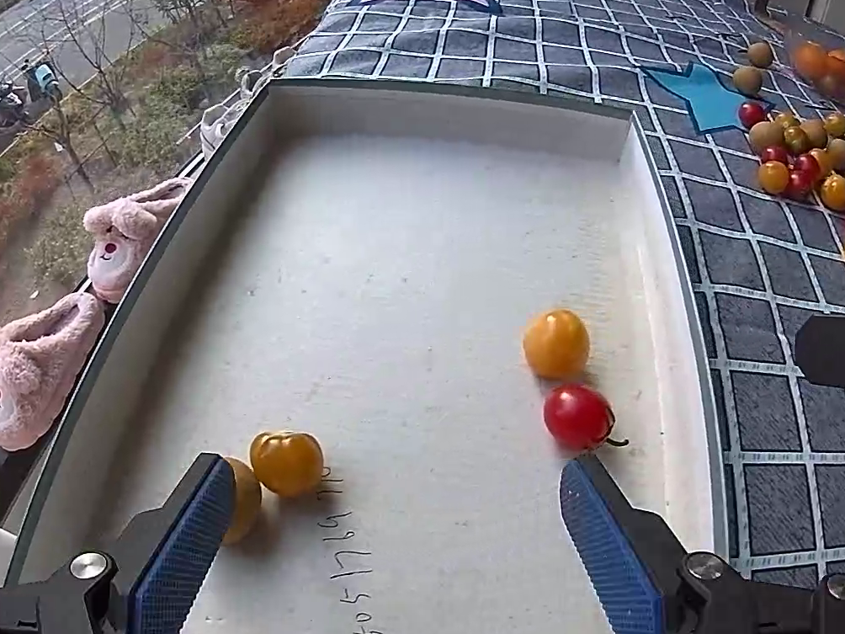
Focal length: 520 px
Relative to the red tomato located at (576, 413), is steering to the left a move toward or away from it? Answer: away from
Should a rope on the red tomato located at (576, 413) be pulled rightwards to centre it in the frame? Answer: no
